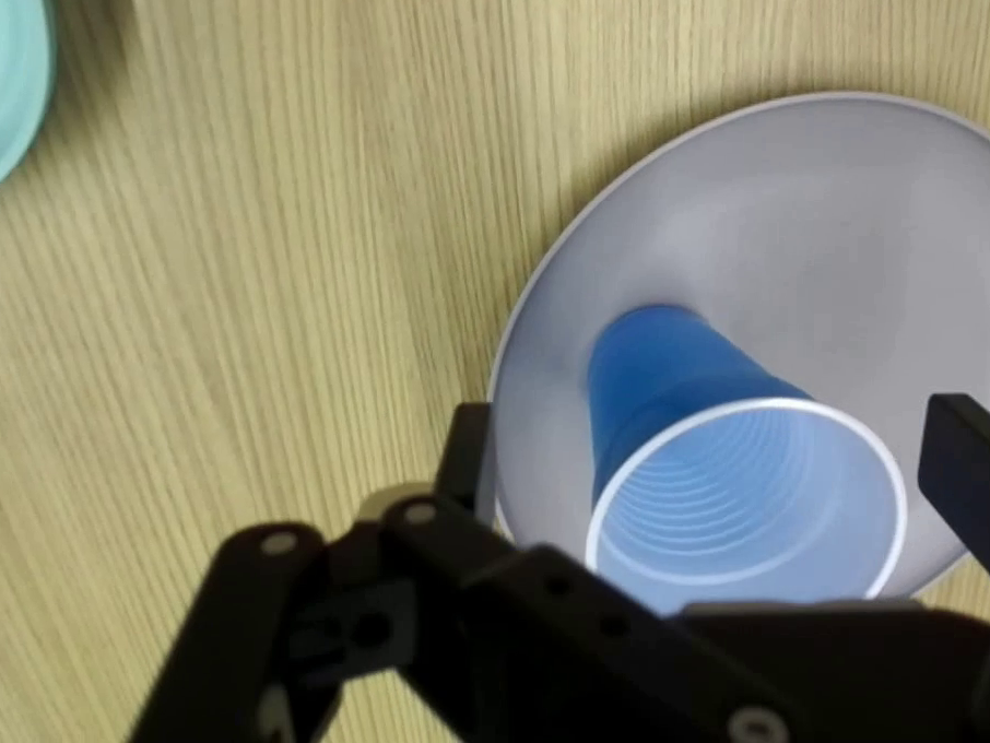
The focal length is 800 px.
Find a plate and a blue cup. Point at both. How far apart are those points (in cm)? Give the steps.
Plate: at (836, 220), depth ≈ 32.0 cm
Blue cup: at (749, 493), depth ≈ 27.3 cm
Offset in the image plane ≈ 11.1 cm
Depth offset = 32.0 − 27.3 = 4.7 cm
Total distance = √(offset in the image plane² + depth offset²) = √(11.1² + 4.7²) = 12.1 cm
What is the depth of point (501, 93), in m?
0.281
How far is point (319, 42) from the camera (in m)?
0.265
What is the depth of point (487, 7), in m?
0.270
